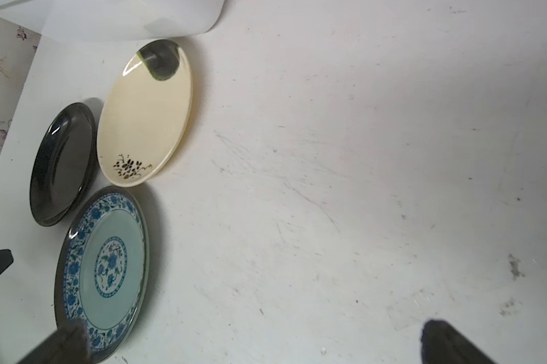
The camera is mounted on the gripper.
The black plate at (66, 162) and the blue-patterned plate at (104, 262) differ in distance from the gripper's fingertips, and the closer object is the blue-patterned plate.
The way the black plate at (66, 162) must go, vertically in the frame, to land at the small cream plate at (148, 104) is up.
From the jaws, the small cream plate at (148, 104) is off to the left as seen in the photo.
